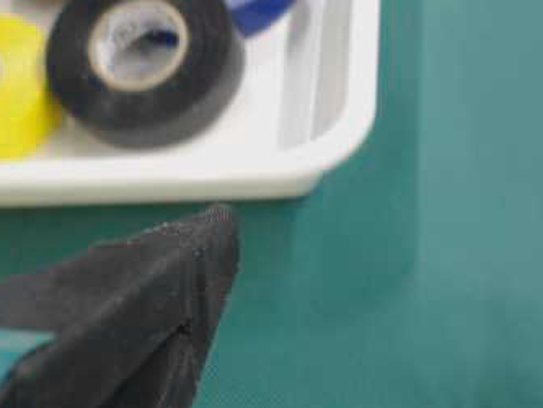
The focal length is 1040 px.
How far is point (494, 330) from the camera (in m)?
0.326
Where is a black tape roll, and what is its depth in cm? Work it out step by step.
Pixel: (145, 56)
Edge pixels: (59, 100), (229, 15)
Size in pixels = sqrt((229 - 59)**2 + (100 - 15)**2) = 190 px
True size ~ 6.8 cm
Distance = focal length * true size / size in pixels = 1040 * 6.8 / 190 = 37.2 cm
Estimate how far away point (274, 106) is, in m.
0.394
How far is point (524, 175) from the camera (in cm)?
36.7
